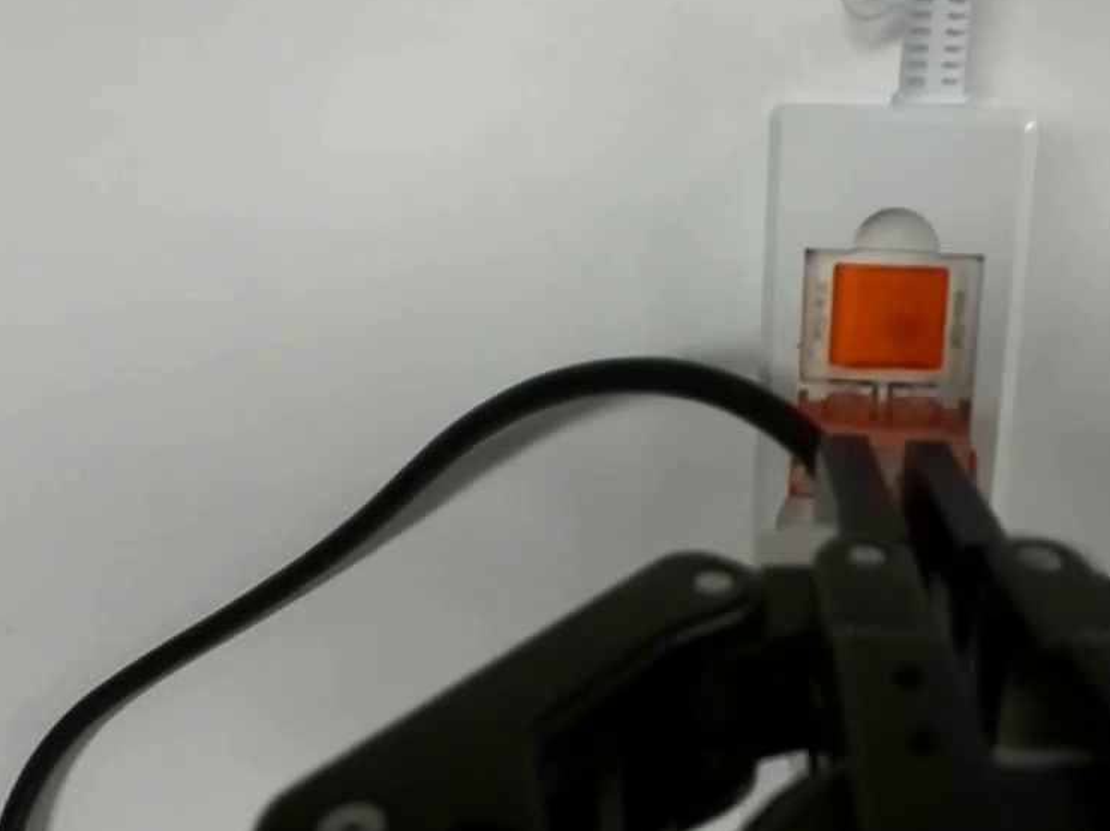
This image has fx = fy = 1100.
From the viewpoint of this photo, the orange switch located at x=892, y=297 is 20.9 cm away.
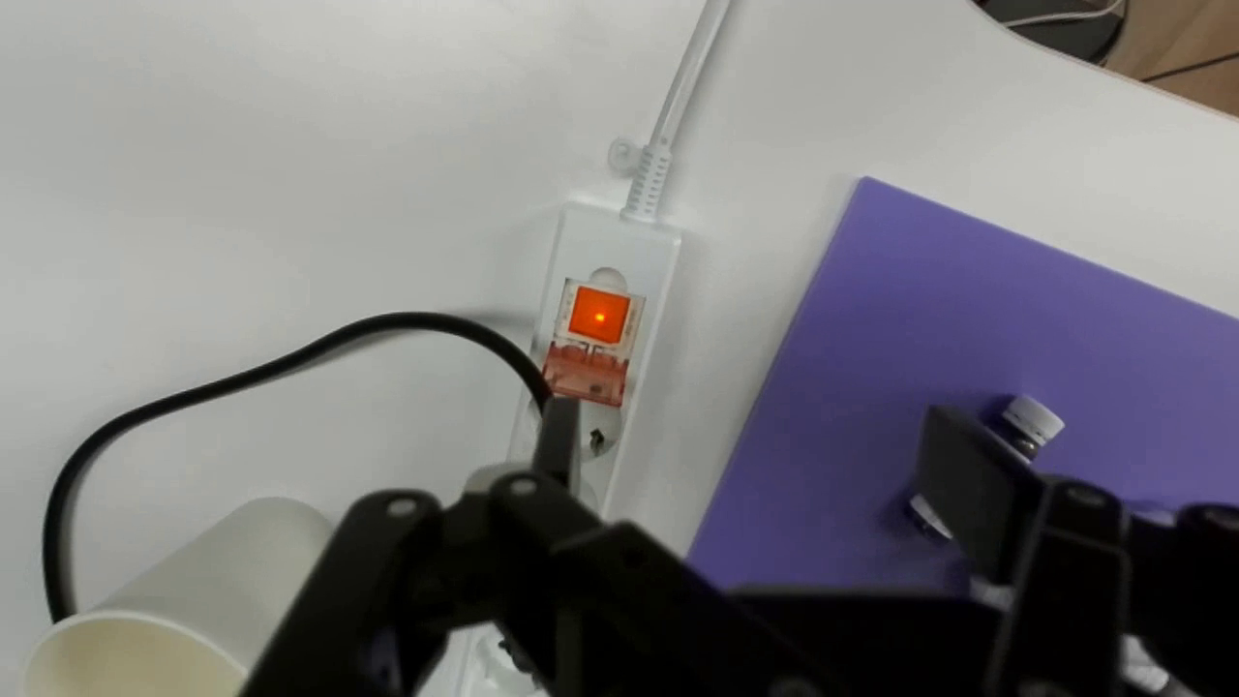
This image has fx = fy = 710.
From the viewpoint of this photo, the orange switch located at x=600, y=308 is 29.0 cm away.
